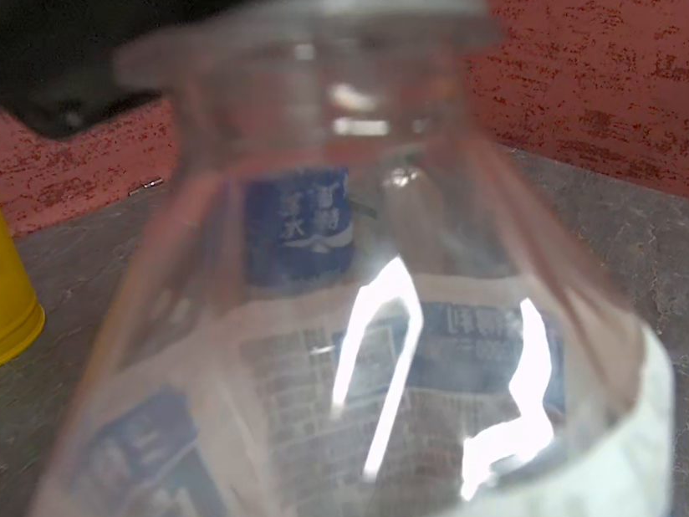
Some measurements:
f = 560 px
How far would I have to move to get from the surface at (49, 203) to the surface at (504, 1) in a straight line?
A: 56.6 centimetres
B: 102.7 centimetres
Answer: A
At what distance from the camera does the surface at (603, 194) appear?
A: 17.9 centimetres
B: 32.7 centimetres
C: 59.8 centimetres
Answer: C
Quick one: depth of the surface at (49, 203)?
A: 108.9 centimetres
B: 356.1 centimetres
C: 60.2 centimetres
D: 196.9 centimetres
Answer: C
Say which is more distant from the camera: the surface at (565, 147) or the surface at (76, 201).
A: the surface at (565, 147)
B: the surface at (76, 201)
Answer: A
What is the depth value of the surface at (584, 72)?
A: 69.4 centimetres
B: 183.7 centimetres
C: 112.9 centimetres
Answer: A
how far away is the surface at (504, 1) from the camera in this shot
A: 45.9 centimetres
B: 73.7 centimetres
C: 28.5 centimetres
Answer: B
